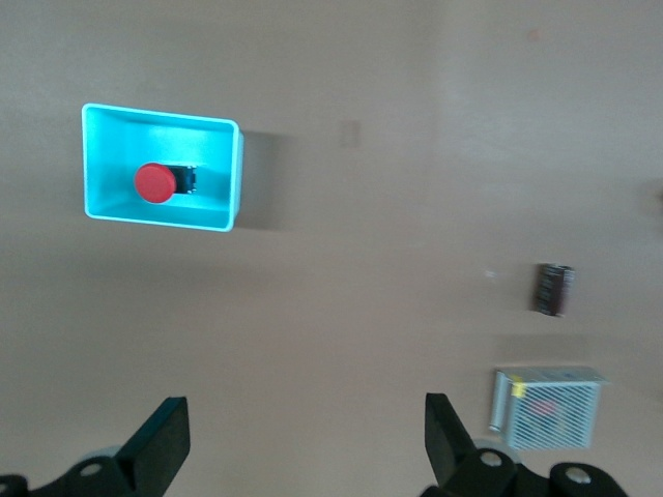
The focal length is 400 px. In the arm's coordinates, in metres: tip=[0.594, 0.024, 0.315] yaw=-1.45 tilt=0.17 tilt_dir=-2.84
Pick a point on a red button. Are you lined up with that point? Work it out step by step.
Red button: pixel (155, 181)
Going straight down, the gripper lands at: (317, 237)
Gap right in the picture ≈ -0.149 m
Gap up in the picture ≈ 0.076 m
Picture right, in the arm's axes = (cos(yaw), sin(yaw)) = (cos(-1.45), sin(-1.45)) = (0.121, -0.993)
Picture up, in the arm's axes = (-sin(yaw), cos(yaw)) = (0.993, 0.121)
Move = gap right × picture right + gap up × picture up = -0.149 × (0.121, -0.993) + 0.076 × (0.993, 0.121) = (0.057, 0.157) m
New position = tip + move = (0.594, 0.024) + (0.057, 0.157) = (0.651, 0.181) m
Length of the move = √(0.057² + 0.157²) = 0.167 m
Lined up (within 0.02 m)? 0.167 ≥ 0.02, so no
